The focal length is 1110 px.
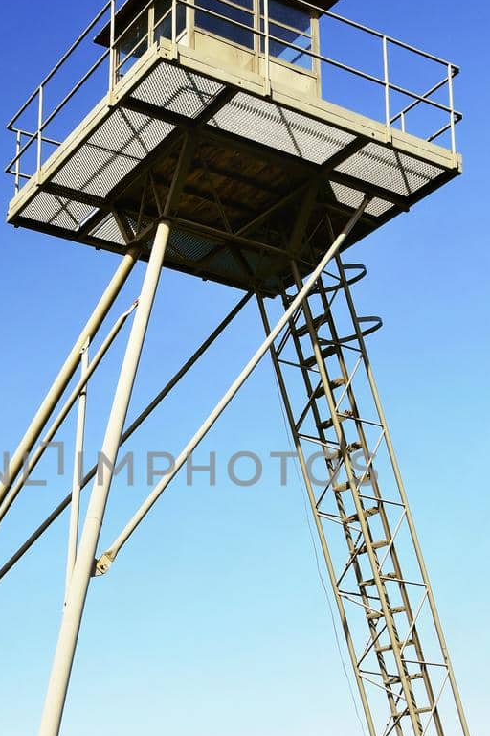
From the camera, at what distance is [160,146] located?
41.6ft

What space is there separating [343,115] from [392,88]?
40.0 inches

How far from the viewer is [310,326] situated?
1464 cm

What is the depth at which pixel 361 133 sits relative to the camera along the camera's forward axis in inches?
510

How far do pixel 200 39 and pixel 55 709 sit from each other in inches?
311

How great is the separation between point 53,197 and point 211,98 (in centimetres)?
309

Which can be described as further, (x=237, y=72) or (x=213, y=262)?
(x=213, y=262)

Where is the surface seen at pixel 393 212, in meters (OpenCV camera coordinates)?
(1.85, -1.95, 14.46)

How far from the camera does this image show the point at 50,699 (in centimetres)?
889

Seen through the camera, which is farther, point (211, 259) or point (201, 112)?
point (211, 259)

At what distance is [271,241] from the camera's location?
14812mm

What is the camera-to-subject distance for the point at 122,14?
14.1 metres

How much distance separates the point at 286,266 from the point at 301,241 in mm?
459

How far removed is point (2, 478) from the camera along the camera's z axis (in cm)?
1215

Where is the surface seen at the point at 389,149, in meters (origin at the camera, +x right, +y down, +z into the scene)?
(1.65, -2.50, 13.31)

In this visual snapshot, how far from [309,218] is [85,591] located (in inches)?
253

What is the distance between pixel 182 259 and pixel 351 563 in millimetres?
4550

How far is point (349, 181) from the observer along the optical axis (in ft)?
45.4

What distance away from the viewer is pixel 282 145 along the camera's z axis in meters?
13.0

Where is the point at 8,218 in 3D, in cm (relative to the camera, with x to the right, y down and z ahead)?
(-308, -195, 1446)

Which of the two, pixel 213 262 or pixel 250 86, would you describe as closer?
pixel 250 86
